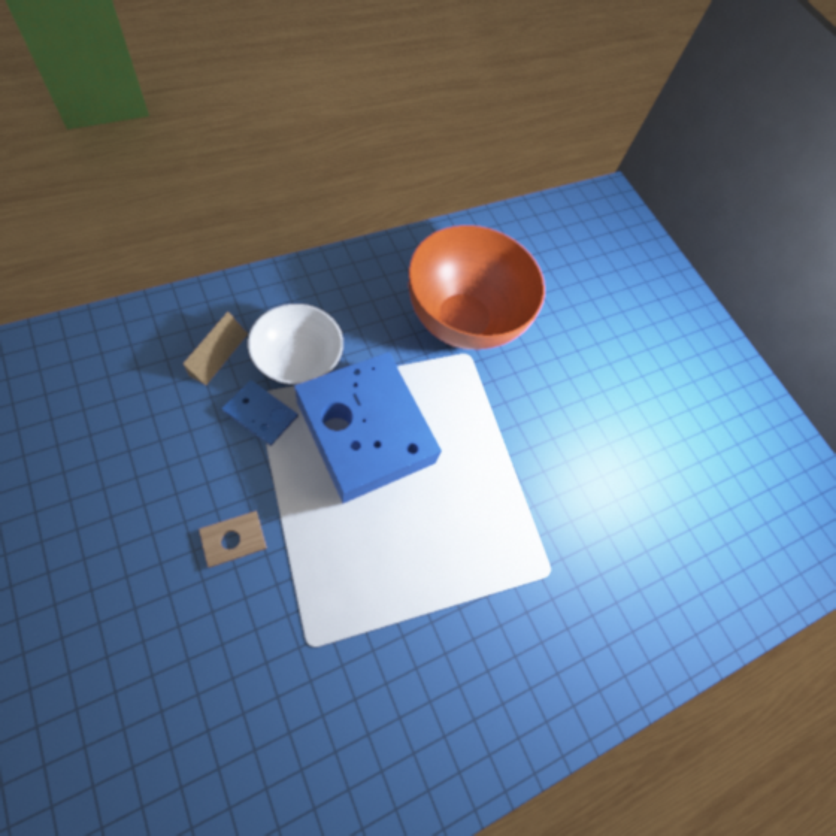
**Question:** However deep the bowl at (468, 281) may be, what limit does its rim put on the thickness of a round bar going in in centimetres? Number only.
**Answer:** 22.6

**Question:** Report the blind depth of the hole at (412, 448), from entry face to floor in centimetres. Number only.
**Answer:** 1.9

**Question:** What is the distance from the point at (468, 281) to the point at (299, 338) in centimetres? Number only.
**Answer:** 33.3

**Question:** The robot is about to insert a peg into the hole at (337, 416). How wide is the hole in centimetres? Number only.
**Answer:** 4.9

